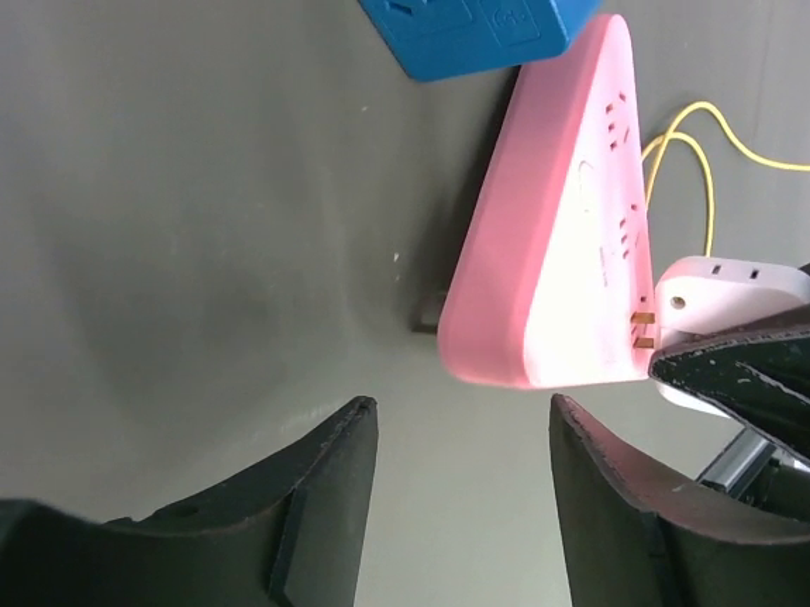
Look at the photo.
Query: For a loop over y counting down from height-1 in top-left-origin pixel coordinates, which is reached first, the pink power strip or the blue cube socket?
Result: The pink power strip.
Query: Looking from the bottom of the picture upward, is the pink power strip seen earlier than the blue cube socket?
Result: Yes.
